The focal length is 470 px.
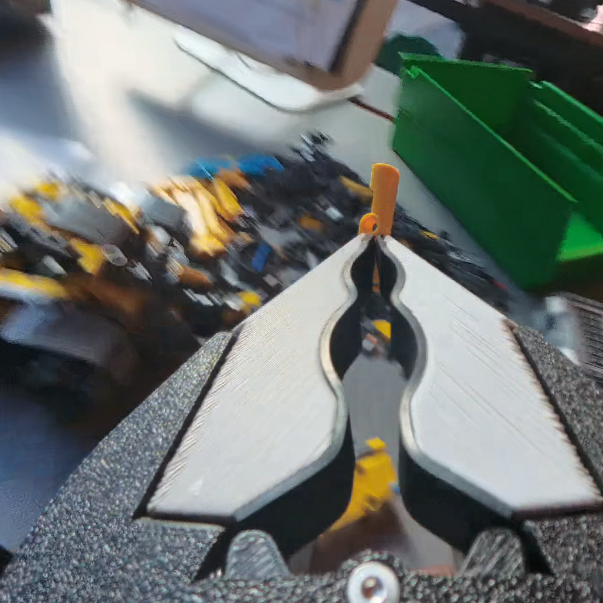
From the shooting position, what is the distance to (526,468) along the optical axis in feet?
0.214

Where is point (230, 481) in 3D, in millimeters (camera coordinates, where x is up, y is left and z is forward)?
(-26, 9, 70)

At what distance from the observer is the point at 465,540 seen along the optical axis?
0.225 ft

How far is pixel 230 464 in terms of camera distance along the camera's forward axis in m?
0.073

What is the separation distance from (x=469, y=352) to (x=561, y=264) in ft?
1.132

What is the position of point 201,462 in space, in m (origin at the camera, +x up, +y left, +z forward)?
(-0.024, 0.014, 0.074)

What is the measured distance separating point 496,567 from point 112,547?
0.048 meters

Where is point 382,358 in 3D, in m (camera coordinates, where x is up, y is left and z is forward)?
(-0.040, -0.060, 0.331)

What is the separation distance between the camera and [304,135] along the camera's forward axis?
0.544 meters

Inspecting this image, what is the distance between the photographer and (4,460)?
25.4cm

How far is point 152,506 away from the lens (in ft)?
0.226

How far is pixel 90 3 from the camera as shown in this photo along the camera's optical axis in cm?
69.7

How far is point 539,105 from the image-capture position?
0.563m

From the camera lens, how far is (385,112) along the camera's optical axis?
638 mm
